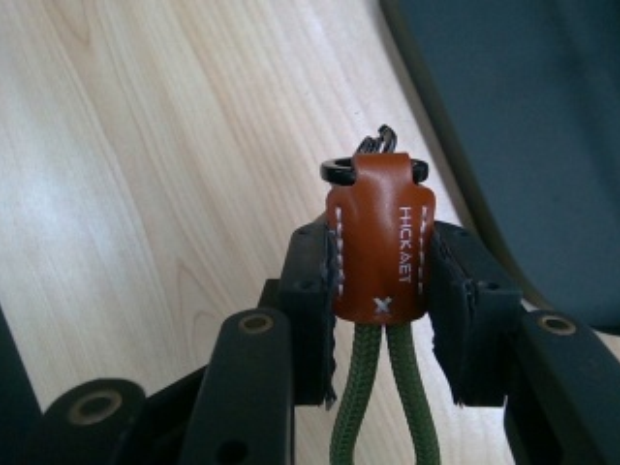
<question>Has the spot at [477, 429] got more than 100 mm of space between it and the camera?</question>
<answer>yes</answer>
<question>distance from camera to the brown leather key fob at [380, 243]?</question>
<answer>80 mm</answer>
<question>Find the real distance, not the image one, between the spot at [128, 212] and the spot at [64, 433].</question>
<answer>210 mm</answer>
